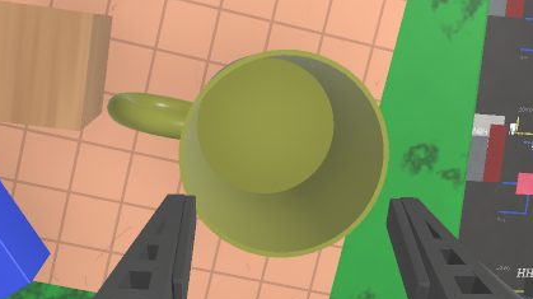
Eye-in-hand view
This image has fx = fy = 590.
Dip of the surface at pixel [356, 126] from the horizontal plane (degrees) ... 86
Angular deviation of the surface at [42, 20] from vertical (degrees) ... 90
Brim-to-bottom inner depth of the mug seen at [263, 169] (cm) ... 6
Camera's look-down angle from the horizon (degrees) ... 77
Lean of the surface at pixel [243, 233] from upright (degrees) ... 4
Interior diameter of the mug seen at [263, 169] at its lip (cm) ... 7
